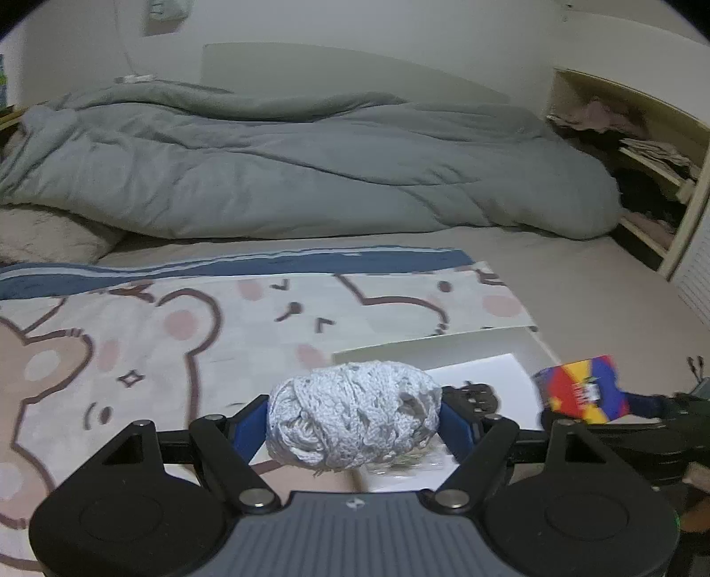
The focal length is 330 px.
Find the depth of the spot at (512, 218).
About 77.1 cm
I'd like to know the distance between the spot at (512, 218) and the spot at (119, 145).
About 92.6 cm
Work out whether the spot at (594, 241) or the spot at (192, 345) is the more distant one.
The spot at (594, 241)
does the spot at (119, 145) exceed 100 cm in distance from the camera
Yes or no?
No
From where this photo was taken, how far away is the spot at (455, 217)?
About 72.2 cm
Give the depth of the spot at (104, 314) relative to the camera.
About 35.7 cm
